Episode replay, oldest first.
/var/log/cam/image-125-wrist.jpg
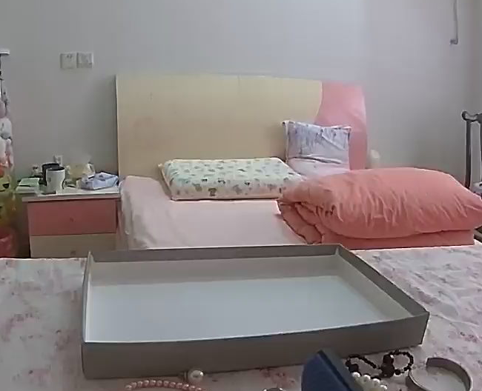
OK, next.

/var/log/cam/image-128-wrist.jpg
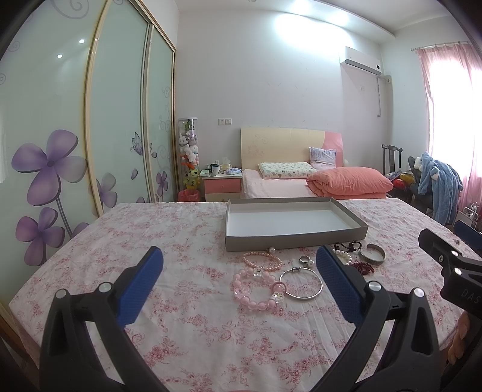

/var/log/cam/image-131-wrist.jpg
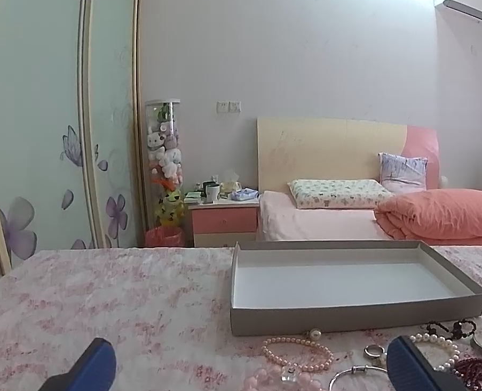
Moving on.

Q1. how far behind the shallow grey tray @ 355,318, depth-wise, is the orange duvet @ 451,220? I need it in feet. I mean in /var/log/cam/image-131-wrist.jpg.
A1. Depth difference is 3.0 feet.

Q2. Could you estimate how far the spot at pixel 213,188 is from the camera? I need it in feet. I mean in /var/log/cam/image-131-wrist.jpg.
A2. 7.5 feet, roughly.

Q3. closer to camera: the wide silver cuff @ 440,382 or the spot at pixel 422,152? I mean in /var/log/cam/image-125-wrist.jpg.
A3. The nearer one is the wide silver cuff @ 440,382.

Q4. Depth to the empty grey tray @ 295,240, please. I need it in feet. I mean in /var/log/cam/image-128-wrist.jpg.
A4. 1.1 feet, roughly.

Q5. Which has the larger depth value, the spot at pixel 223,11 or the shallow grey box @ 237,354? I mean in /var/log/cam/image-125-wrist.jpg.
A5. The spot at pixel 223,11 is the more distant one.

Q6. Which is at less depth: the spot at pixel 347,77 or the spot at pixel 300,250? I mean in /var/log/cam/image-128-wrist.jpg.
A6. The spot at pixel 300,250, I think.

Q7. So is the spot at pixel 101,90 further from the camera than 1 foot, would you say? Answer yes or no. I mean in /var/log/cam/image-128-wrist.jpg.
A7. yes

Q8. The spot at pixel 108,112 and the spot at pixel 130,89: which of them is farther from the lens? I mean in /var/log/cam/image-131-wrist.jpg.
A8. The spot at pixel 130,89 is the more distant one.

